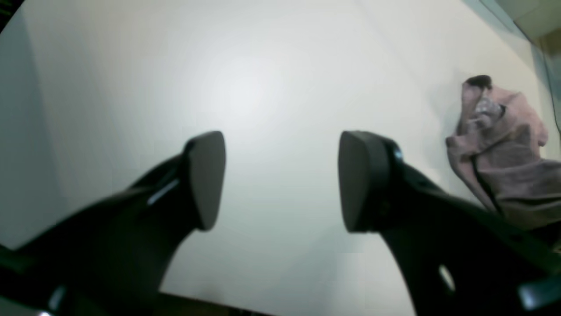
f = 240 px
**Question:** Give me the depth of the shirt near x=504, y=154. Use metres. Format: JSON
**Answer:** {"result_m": 0.354}

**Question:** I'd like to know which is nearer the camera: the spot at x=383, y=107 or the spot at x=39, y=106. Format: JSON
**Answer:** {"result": "spot at x=39, y=106"}

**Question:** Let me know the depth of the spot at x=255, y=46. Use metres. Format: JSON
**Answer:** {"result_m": 0.288}

